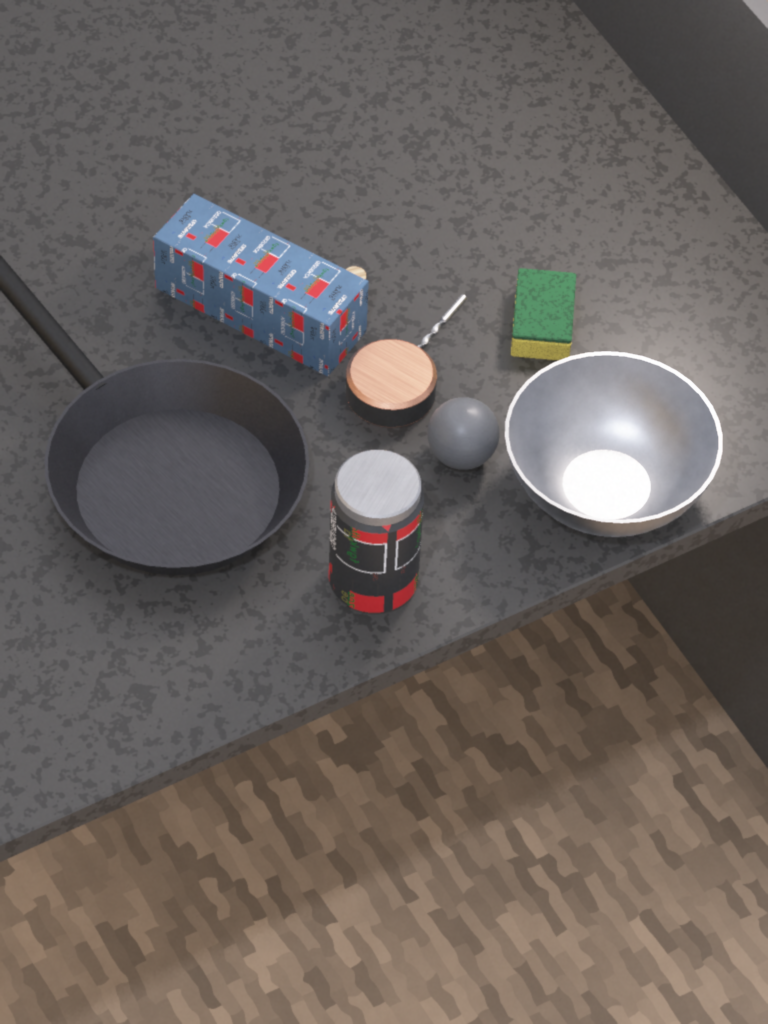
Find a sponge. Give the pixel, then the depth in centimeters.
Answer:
(543,314), 292.0 centimeters

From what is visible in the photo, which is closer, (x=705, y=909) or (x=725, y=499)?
(x=725, y=499)

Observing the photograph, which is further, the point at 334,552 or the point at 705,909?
the point at 705,909

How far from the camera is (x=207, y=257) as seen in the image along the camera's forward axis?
113.93 inches

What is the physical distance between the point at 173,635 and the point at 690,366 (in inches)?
22.76

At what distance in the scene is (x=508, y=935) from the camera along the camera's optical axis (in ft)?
11.151

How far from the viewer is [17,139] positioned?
121.25 inches

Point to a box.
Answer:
[260, 284]

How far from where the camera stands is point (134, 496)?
2809mm

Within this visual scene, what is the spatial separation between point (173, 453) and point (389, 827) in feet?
2.574

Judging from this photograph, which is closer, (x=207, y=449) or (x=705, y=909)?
(x=207, y=449)

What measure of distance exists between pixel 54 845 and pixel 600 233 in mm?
970

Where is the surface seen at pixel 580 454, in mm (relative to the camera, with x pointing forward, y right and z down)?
(2855, 183, -54)

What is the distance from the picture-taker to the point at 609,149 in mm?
3097

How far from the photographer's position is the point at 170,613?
273.7cm

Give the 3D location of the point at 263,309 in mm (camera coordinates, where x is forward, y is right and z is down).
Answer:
(2889, -113, -191)

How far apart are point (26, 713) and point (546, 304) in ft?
2.135

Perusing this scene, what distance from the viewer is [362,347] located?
9.475 ft

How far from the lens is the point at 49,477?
277.0cm
